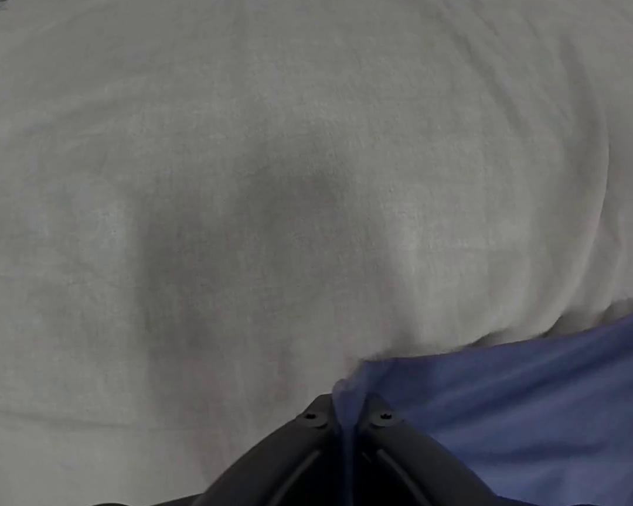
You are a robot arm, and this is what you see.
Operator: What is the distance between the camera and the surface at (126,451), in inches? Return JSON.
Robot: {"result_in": 4.6}
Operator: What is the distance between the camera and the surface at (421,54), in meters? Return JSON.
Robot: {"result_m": 0.192}
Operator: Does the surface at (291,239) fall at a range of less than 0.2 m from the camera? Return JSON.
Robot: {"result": true}
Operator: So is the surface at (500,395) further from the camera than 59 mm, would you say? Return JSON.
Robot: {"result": true}
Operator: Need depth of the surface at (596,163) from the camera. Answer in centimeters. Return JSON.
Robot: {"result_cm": 16.2}
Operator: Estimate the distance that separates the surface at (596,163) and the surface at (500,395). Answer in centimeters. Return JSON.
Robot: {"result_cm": 16.8}
